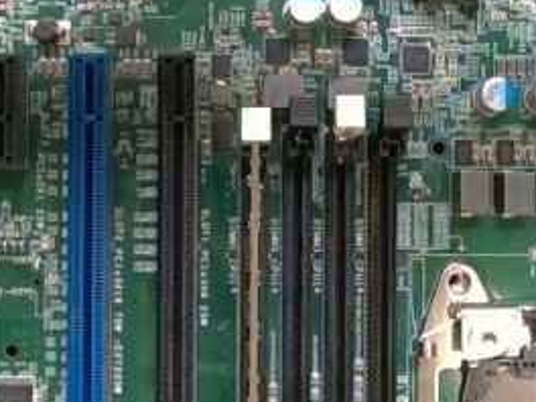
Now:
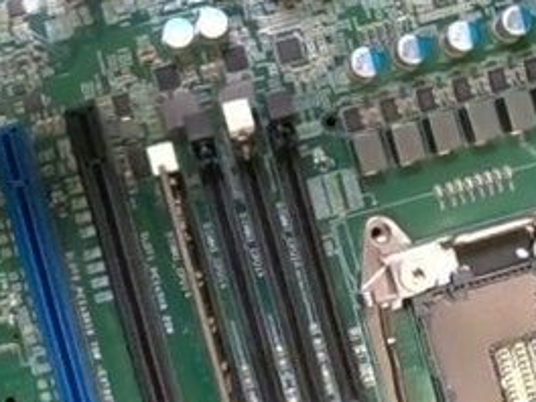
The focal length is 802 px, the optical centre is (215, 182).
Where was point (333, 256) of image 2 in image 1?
[402, 293]
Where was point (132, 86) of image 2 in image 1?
[237, 50]
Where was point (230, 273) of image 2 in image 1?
[286, 279]
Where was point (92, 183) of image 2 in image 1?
[169, 141]
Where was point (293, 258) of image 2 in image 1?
[358, 283]
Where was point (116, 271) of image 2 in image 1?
[168, 242]
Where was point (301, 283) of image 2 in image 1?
[359, 311]
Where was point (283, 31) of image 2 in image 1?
[414, 36]
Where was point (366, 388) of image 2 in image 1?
out of view
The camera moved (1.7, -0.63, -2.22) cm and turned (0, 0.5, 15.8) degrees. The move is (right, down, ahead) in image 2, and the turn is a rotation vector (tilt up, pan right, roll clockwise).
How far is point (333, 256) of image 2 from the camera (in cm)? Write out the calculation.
In image 1: (402, 293)
Lens distortion: small
With the camera's turn undone = (402, 293) rotated by (0, -0.5, -15.8) degrees = (418, 239)
Shift in x = 418 - 333 = 85 px
Pixels from centre = 418 - 215 = 203 px
Depth = (focal length × move right - pixels from centre × move ahead) / shift = (802 × 1.7 - 203 × (-2.22)) / 85 = (1363.4 - (-450.66)) / 85 = 1814.06 / 85 = 21.3 cm
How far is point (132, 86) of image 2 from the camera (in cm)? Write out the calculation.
In image 1: (237, 50)
Lens distortion: small
With the camera's turn undone = (237, 50) rotated by (0, -0.5, -15.8) degrees = (193, 50)
Shift in x = 193 - 132 = 61 px
Pixels from centre = 193 - 215 = -22 px
Depth = (focal length × move right - pixels from centre × move ahead) / shift = (802 × 1.7 - (-22) × (-2.22)) / 61 = (1363.4 - 48.84) / 61 = 1314.56 / 61 = 21.6 cm
